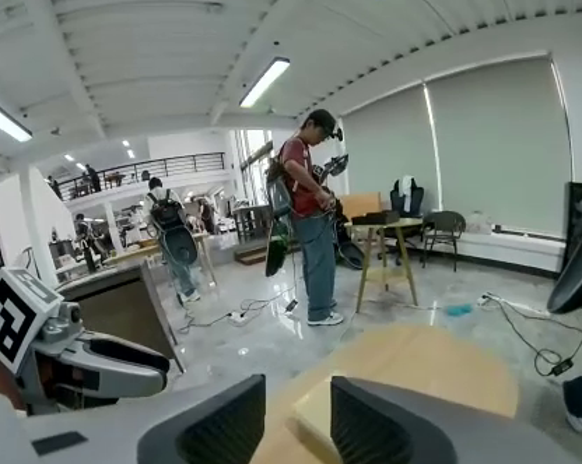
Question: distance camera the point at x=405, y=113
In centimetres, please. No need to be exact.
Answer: The point at x=405, y=113 sits about 279 cm away.

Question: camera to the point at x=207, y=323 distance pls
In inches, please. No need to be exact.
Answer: Close to 68 in.

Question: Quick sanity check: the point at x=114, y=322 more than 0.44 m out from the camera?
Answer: yes

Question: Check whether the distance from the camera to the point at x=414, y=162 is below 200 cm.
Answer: no

